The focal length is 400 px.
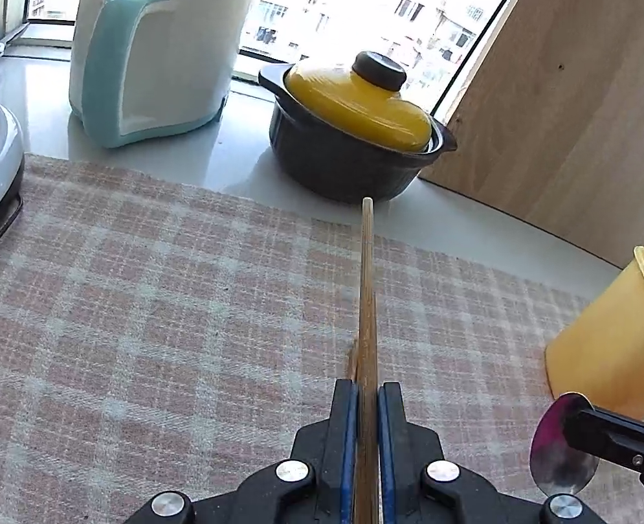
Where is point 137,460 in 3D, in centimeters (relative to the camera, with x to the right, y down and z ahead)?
(-9.4, 9.4, 16.4)

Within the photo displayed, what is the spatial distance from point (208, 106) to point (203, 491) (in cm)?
31.8

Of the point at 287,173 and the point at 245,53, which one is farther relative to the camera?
the point at 245,53

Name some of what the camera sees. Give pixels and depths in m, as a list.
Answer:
- metal spoon (560,460): 0.145 m
- checked cloth (116,304): 0.216 m
- yellow cup (621,342): 0.230 m
- long wooden chopstick (367,298): 0.142 m
- yellow lid (352,104): 0.304 m
- wooden board (608,97): 0.372 m

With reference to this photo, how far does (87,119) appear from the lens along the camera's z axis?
248 millimetres

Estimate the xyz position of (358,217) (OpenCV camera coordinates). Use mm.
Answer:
(32, -40, 357)

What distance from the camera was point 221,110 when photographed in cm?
38.8

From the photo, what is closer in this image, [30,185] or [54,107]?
[30,185]

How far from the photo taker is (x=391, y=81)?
31.6 cm

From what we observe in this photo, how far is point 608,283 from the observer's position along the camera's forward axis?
499 millimetres

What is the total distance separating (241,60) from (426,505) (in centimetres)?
51.5

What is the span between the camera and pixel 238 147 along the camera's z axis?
367 millimetres

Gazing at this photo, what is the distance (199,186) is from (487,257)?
0.292 m

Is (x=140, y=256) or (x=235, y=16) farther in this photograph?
(x=235, y=16)

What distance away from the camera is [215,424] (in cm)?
19.2

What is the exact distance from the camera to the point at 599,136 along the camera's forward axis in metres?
0.409

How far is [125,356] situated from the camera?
7.77 inches

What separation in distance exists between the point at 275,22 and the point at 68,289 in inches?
16.09
